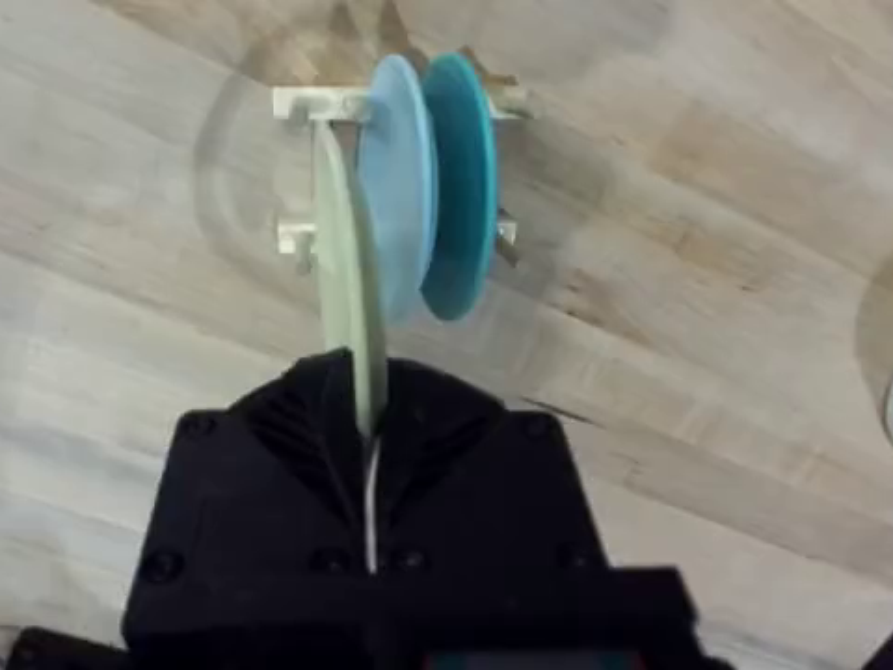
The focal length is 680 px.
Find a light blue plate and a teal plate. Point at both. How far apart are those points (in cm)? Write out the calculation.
Light blue plate: at (399, 177), depth ≈ 27.9 cm
Teal plate: at (464, 187), depth ≈ 26.1 cm
Offset in the image plane ≈ 2.5 cm
Depth offset = 27.9 - 26.1 = 1.8 cm
Total distance = √(offset in the image plane² + depth offset²) = √(2.5² + 1.8²) = 3.1 cm
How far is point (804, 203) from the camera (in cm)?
38.3
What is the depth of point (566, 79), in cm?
34.9
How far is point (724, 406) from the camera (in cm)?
42.9
